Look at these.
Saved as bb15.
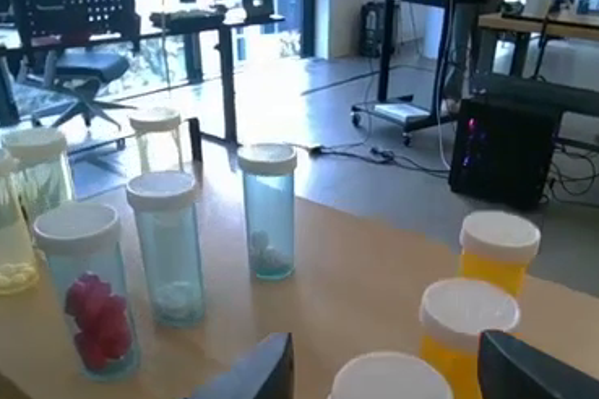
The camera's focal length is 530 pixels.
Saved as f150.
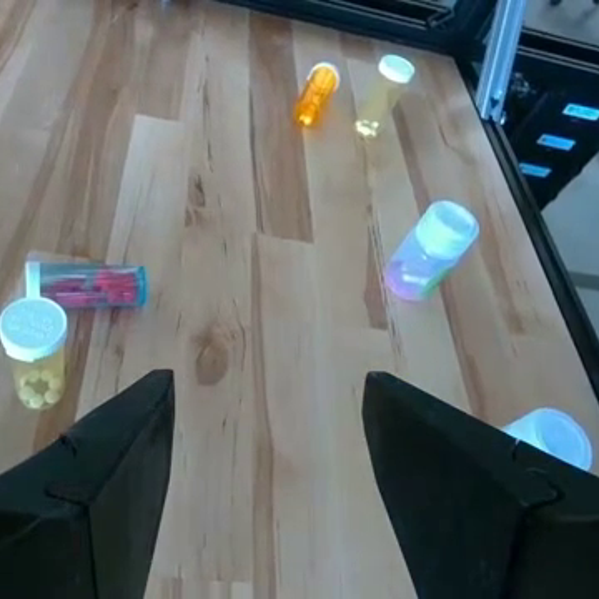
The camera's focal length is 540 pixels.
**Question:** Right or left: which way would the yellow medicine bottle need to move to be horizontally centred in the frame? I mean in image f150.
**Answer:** Right.

